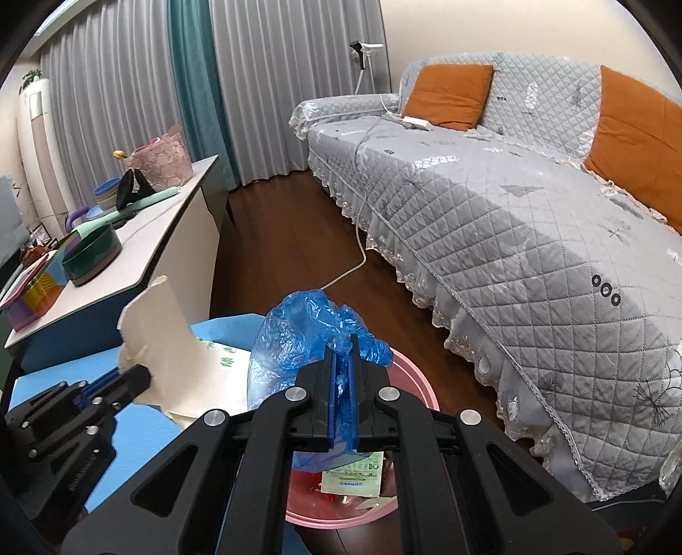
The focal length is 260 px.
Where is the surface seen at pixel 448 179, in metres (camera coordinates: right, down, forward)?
(0.198, -0.185, 0.428)

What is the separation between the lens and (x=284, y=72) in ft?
4.951

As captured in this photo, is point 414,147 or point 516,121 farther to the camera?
point 516,121

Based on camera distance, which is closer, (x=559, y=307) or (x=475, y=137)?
(x=559, y=307)

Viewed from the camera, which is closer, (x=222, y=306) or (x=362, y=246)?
(x=222, y=306)

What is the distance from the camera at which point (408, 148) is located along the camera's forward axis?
2.048 ft

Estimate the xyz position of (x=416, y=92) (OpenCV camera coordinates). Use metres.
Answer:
(0.402, -0.997, 1.094)

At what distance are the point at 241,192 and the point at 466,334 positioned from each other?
188.8cm

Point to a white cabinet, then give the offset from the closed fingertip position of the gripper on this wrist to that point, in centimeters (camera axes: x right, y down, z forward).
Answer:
[162, 239], offset (-32.2, -10.9, 25.9)

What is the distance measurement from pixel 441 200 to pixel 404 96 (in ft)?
4.608

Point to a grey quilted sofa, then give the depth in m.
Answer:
(512,214), 0.311 m

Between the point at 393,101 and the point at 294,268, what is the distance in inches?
51.36

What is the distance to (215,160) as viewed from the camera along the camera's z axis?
1.038m

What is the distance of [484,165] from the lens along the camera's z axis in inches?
18.09

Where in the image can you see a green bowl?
(92, 254)

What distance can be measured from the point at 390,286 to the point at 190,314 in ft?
1.980

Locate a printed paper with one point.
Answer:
(352, 474)

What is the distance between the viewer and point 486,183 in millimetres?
380

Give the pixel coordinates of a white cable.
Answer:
(358, 239)

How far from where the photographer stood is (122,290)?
10.94 inches

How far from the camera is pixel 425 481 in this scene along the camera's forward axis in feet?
0.143

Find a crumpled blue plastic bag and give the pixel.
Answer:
(299, 337)

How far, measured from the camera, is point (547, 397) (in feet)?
0.917
